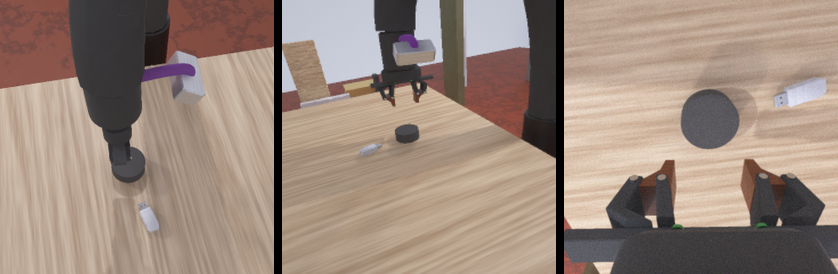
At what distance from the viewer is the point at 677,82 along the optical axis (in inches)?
6.92

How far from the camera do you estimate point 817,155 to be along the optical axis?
225 millimetres

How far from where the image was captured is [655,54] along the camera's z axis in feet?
0.54

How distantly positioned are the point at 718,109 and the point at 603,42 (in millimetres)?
113

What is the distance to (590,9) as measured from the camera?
145mm

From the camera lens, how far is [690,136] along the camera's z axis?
0.18m

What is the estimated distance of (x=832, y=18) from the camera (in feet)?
0.53

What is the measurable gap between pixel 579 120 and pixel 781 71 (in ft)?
0.67

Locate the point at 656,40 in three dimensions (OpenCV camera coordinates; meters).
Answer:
(-0.038, -0.082, 0.159)

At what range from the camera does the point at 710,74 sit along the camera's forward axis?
17.4 cm

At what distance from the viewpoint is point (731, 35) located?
161 millimetres

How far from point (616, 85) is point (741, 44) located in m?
0.12

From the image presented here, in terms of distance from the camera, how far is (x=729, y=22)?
0.16m

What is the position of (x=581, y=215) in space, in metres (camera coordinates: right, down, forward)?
(-0.159, 0.104, 0.244)

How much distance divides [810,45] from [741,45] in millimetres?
62

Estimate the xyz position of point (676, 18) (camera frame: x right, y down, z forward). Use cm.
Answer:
(-2.0, -9.7, 15.2)
